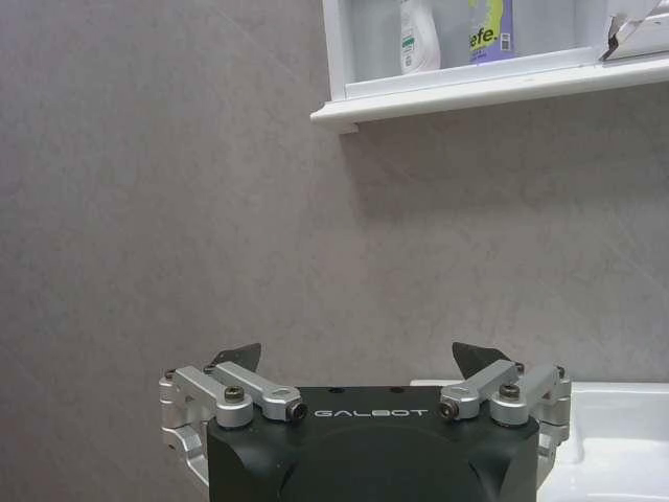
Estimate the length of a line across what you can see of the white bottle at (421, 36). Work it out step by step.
True size ≈ 3.9 cm
Opposite edges: (401, 37), (435, 36)
Size in the image = √((435 − 401)² + (37 − 36)²) = 34 px
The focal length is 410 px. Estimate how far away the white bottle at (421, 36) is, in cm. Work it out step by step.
Distance from the camera = focal length × true size / size in the image = 410 × 3.9 / 34 = 47.0 cm
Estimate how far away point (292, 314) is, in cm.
65.2
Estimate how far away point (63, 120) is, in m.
0.69
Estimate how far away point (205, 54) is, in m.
0.61
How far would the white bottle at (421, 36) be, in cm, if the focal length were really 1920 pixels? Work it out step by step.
Distance from the camera = focal length × true size / size in the image = 1920 × 3.9 / 34 = 220.2 cm
